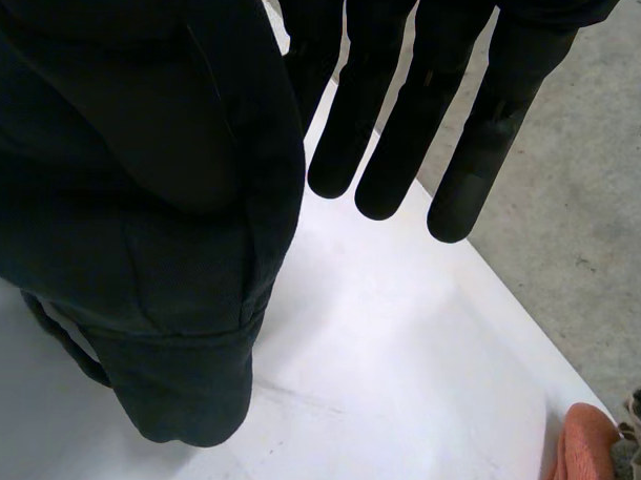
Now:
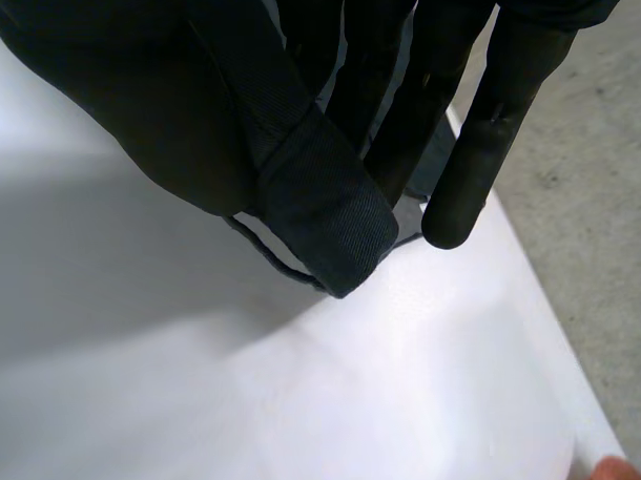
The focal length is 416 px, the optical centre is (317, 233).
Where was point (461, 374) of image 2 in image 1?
[432, 374]
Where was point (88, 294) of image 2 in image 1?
[88, 418]
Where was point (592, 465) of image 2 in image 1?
[563, 416]
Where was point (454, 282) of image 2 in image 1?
[407, 290]
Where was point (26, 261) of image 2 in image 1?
[25, 408]
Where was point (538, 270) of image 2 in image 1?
[482, 250]
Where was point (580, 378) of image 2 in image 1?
[541, 337]
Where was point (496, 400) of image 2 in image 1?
[468, 386]
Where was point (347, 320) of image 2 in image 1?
[319, 361]
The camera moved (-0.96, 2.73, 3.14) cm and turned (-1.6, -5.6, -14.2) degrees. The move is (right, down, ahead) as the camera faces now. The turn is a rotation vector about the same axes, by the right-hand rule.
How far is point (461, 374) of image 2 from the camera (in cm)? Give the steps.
In image 1: (432, 374)
Lens distortion: small
Without the rotation = (432, 374) rotated by (1.6, 5.6, 14.2) degrees = (437, 394)
Parallax in x = 437 - 461 = -24 px
Pixels from centre = 437 - 317 = 120 px
Depth = (focal length * move right - pixels from centre * move ahead) / parallax = (416 * (-0.96) - 120 * 3.14) / (-24) = (-399.36 - 376.8) / (-24) = -776.16 / (-24) = 32.3 cm
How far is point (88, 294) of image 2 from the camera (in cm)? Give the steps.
In image 1: (88, 418)
Lens distortion: small
Without the rotation = (88, 418) rotated by (1.6, 5.6, 14.2) degrees = (106, 342)
Parallax in y = 342 - 294 = 48 px
Pixels from centre = 342 - 233 = 109 px
Depth = (focal length * move down - pixels from centre * move ahead) / parallax = (416 * 2.73 - 109 * 3.14) / 48 = (1135.68 - 342.26) / 48 = 793.42 / 48 = 16.5 cm
